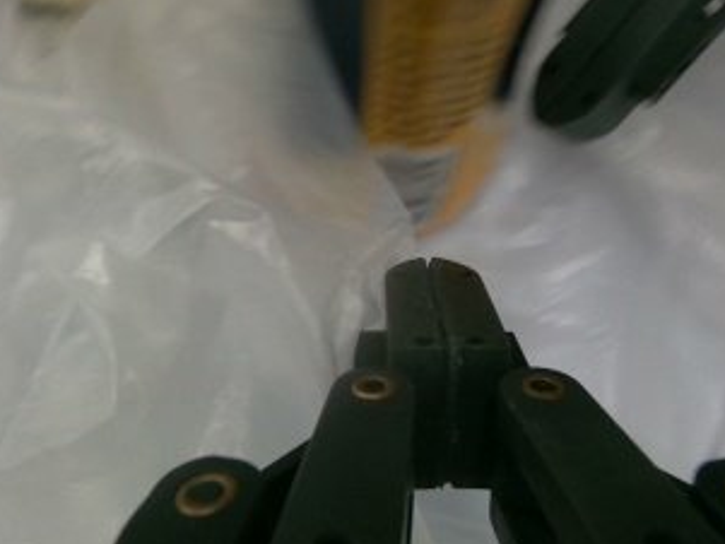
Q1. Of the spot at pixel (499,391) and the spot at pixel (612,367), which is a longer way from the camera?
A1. spot at pixel (612,367)

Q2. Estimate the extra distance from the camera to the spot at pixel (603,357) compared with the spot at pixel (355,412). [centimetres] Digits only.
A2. 8.0

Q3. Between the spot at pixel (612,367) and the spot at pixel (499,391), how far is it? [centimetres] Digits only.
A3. 9.1

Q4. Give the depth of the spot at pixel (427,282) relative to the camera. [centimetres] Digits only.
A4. 10.5

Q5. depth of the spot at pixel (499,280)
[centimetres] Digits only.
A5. 15.3

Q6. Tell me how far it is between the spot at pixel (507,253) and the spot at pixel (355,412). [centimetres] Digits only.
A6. 10.1

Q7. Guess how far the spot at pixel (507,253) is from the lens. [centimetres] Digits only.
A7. 15.4

